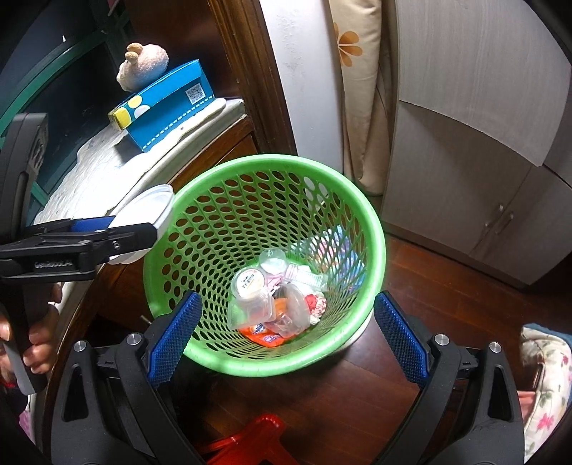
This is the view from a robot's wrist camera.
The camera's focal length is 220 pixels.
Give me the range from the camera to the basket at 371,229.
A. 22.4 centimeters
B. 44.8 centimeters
A
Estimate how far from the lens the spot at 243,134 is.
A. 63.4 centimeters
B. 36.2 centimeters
B
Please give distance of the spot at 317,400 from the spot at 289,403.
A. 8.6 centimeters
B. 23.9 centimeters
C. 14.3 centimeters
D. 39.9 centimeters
A
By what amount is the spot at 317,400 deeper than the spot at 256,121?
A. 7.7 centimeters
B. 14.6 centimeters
B
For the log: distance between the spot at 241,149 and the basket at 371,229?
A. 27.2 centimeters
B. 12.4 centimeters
A
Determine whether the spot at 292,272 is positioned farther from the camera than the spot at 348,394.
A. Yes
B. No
B
